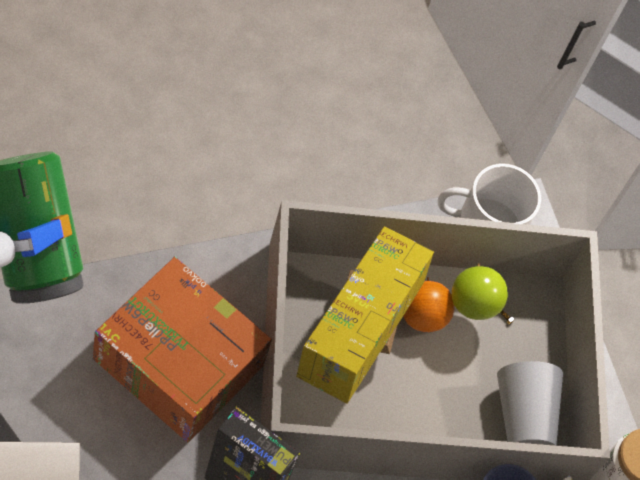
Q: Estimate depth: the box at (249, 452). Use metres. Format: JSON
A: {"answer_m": 1.76}
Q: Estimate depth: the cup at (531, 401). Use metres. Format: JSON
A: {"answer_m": 1.95}
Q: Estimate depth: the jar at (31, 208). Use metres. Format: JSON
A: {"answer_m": 1.67}
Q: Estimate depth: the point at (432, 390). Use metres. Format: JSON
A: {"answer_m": 2.01}
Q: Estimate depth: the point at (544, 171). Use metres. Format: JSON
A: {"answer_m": 3.29}
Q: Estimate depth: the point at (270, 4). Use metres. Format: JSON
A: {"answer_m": 3.37}
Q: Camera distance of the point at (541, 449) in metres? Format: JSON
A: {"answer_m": 1.87}
